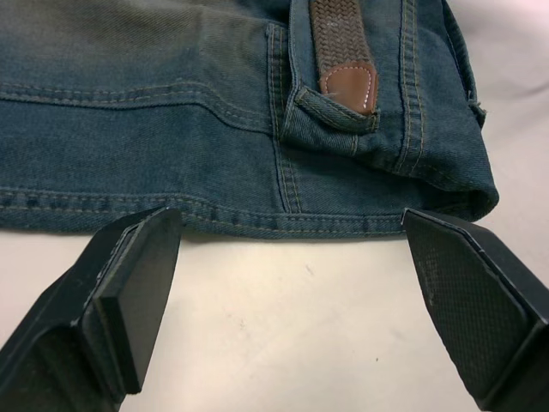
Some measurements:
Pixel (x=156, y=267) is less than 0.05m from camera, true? no
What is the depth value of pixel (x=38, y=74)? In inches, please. 6.1in
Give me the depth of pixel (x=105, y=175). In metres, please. 0.139m
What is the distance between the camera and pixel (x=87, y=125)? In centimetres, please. 14.8cm
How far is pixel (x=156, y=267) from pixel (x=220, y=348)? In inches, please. 2.6in
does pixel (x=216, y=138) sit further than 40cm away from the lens no
